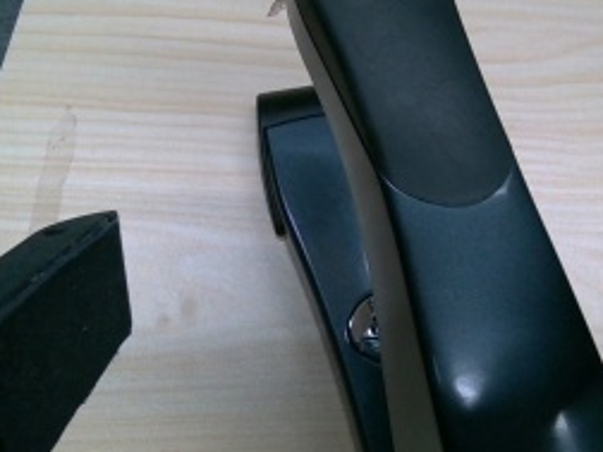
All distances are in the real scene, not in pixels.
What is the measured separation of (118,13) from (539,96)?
0.19 m

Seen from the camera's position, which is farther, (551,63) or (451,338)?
(551,63)

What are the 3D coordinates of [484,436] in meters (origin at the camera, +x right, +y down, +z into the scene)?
(0.031, 0.035, 0.084)

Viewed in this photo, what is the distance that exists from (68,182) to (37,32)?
3.10 inches

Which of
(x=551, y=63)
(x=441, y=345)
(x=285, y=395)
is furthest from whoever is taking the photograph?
(x=551, y=63)

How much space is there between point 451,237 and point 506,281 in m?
0.01

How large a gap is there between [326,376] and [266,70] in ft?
0.43

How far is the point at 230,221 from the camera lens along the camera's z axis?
19.4cm

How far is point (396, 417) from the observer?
10.7 centimetres

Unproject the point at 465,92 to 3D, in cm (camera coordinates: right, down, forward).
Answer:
(3.3, -2.7, 10.3)

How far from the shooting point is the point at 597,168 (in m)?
0.21

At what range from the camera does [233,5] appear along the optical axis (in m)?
0.24

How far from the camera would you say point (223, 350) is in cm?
17.3

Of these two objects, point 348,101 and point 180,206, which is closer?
point 348,101

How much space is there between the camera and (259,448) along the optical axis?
0.16 metres

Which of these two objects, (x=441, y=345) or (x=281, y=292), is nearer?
(x=441, y=345)

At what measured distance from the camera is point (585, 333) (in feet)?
0.30

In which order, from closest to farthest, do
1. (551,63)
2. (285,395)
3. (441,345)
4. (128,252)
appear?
(441,345), (285,395), (128,252), (551,63)

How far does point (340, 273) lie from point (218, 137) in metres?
0.08

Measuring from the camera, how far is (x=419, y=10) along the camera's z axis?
10.8 cm

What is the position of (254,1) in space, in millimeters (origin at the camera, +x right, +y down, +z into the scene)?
(-21, -105, 245)

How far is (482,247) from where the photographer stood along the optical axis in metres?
0.09

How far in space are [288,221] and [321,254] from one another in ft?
0.06
